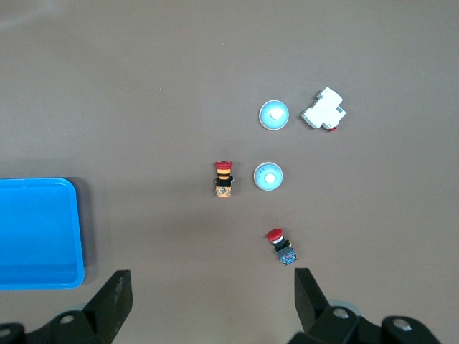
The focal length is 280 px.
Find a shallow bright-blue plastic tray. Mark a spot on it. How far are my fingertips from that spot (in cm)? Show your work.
Where the fingertips would meet: at (212, 274), depth: about 16.4 cm
Shallow bright-blue plastic tray: at (40, 239), depth: about 65.8 cm
Ahead = object depth - fingertip depth = 65.8 - 16.4 = 49.4 cm
Right of the fingertips: about -44.5 cm
Down from the fingertips: about 10.0 cm
Straight-line distance = sqrt(ahead^2 + right^2 + down^2) = sqrt(49.4^2 + (-44.5)^2 + 10.0^2) = 67.2 cm
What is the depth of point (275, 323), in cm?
67.4
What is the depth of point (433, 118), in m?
0.599
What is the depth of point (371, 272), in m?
0.649
